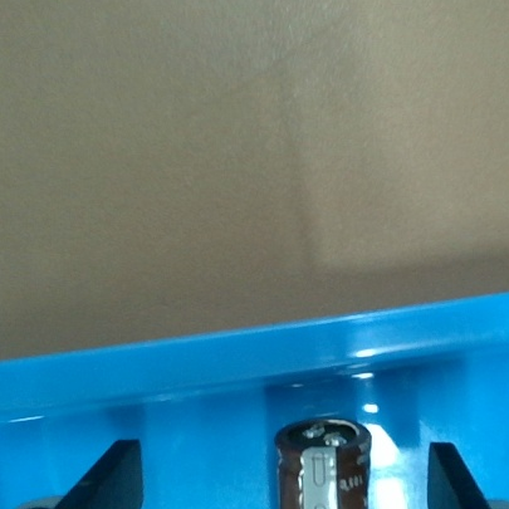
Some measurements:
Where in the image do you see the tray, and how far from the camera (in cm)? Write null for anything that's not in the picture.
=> (437, 329), 13.2 centimetres
